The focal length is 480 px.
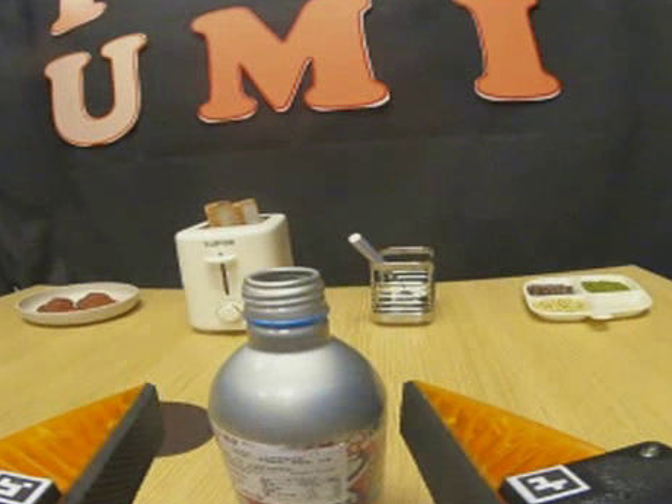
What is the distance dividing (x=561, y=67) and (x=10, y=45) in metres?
1.222

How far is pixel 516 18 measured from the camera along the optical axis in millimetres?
745

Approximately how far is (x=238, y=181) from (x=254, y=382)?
0.789 meters

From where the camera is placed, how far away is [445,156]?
845 mm

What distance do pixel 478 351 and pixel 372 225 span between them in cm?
46.3

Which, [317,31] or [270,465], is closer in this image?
[270,465]

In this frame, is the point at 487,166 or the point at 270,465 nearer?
the point at 270,465

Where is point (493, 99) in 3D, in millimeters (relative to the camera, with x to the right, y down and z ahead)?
(297, -312, 803)

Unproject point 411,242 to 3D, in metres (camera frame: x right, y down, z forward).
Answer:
(0.145, -0.020, 0.901)

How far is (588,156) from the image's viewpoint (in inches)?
31.94

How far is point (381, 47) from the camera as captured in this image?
0.797 m

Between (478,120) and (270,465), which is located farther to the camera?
(478,120)

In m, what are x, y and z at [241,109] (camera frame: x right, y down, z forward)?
(-0.178, -0.315, 0.871)

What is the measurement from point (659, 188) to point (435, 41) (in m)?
0.566

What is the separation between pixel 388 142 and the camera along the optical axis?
2.790ft

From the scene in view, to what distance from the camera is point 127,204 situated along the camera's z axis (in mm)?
966

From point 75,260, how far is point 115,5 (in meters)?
0.702

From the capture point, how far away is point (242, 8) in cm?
80.6

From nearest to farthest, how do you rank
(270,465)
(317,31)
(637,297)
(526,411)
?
(270,465) < (526,411) < (637,297) < (317,31)

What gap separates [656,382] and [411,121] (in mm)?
653

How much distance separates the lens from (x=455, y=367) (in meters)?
0.453

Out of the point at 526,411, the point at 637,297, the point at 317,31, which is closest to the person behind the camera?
the point at 526,411

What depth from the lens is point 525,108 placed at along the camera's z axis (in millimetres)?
800
